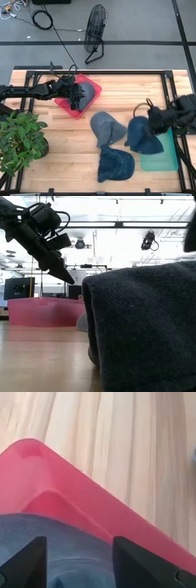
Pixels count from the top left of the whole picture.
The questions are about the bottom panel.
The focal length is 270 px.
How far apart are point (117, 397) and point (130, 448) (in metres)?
0.07

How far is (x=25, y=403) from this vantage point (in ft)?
1.09

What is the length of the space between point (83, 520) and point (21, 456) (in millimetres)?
80

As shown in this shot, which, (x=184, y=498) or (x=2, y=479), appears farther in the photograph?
(x=184, y=498)

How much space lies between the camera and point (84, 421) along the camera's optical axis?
1.004 ft

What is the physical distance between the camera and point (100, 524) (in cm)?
24.2

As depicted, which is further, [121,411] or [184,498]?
[121,411]

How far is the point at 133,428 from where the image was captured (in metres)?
0.29

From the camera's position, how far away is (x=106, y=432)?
294 millimetres

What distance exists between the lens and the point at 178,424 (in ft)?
0.94

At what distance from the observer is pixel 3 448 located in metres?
0.30

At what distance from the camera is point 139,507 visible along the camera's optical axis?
24.9 centimetres

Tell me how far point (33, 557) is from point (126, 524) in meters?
0.16

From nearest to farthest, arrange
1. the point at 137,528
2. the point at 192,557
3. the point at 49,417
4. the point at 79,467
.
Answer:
the point at 192,557
the point at 137,528
the point at 79,467
the point at 49,417

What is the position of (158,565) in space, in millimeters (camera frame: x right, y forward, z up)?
(17, 80, -22)

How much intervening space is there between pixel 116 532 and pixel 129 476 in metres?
0.06

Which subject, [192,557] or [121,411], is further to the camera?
[121,411]

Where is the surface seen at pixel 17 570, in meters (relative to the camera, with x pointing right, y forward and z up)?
(-0.023, 0.071, -0.023)

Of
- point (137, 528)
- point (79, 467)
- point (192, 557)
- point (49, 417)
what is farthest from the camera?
point (49, 417)

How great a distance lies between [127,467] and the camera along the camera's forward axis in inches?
10.63

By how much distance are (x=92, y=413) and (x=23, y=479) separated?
0.12 meters

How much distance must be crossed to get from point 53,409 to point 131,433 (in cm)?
10.1

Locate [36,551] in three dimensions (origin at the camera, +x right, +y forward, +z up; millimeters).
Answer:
(-21, 86, -21)
